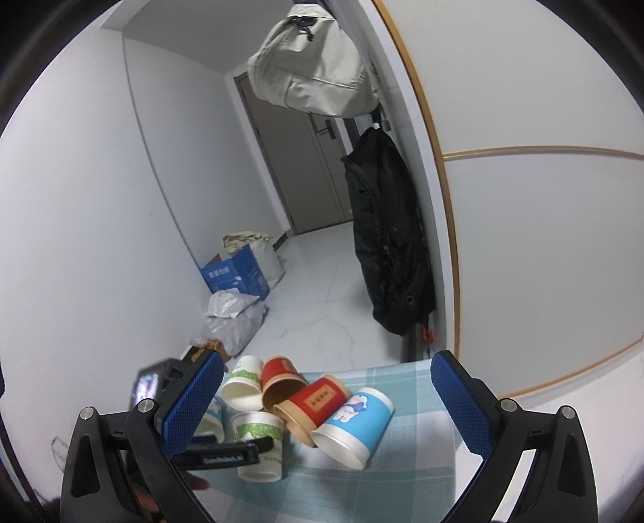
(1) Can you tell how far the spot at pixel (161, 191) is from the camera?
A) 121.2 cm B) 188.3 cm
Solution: A) 121.2 cm
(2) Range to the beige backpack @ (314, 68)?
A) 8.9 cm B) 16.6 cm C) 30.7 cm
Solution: C) 30.7 cm
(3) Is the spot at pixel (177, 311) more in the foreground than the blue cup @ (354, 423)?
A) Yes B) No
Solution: B) No
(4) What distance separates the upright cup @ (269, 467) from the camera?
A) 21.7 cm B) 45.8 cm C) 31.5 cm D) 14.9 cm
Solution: A) 21.7 cm
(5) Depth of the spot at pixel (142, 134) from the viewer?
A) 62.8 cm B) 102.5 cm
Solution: B) 102.5 cm
